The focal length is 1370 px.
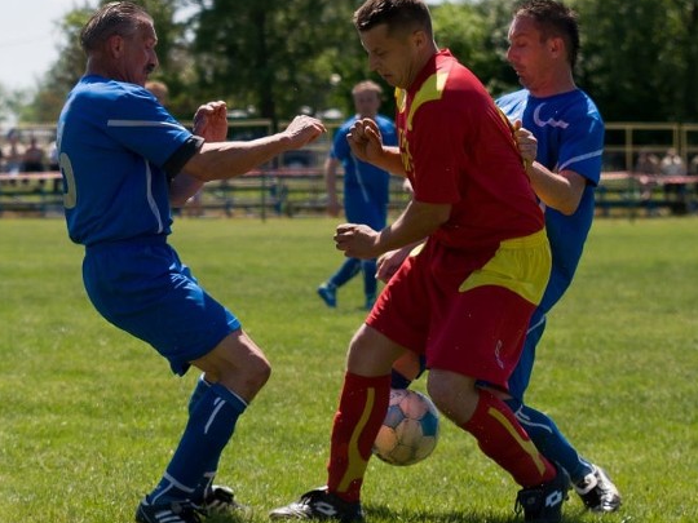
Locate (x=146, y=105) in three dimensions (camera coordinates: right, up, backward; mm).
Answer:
(-709, 548, -4802)

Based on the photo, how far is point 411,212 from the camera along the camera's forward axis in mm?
4762

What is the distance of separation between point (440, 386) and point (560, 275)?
2.93ft

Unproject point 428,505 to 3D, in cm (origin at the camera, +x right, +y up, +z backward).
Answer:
(32, -98, -551)

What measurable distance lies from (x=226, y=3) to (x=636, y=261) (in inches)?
1472

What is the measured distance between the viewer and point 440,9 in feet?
200

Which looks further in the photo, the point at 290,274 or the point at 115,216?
the point at 290,274

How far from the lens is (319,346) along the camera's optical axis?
10304mm

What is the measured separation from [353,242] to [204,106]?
949 millimetres

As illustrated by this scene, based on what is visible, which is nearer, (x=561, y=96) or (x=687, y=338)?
(x=561, y=96)

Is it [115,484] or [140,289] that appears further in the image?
[115,484]

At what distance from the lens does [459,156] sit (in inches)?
187

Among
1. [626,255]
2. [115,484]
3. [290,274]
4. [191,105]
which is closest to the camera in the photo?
[115,484]

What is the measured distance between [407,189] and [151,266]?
159cm

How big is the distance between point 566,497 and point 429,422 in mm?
606

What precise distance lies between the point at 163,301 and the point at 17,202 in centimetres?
3115

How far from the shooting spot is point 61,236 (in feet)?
85.2

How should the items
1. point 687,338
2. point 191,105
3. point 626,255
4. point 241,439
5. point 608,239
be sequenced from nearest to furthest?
point 241,439 → point 687,338 → point 626,255 → point 608,239 → point 191,105

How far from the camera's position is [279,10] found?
5542cm

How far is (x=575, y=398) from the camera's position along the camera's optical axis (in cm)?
818

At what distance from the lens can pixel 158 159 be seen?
4.78m

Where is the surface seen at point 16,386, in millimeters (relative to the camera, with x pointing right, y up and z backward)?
(-2052, -773, -8446)

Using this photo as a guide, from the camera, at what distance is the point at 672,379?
9013mm
